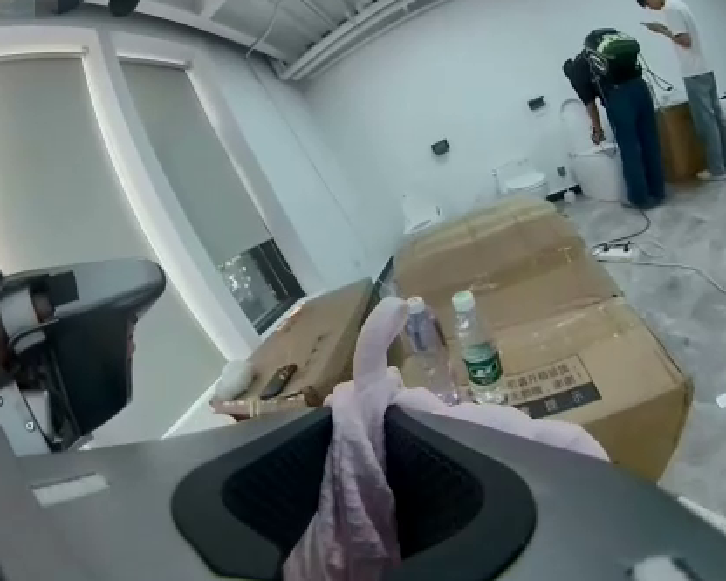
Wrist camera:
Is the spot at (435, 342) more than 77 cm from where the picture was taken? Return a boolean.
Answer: False
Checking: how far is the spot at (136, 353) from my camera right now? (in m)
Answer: 0.914 m.
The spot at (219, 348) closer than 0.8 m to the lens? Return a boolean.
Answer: False
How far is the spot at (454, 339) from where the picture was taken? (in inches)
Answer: 26.3 in.
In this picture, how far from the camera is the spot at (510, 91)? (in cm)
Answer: 198.6 cm.
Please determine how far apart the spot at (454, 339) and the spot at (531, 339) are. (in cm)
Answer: 19.5 cm.
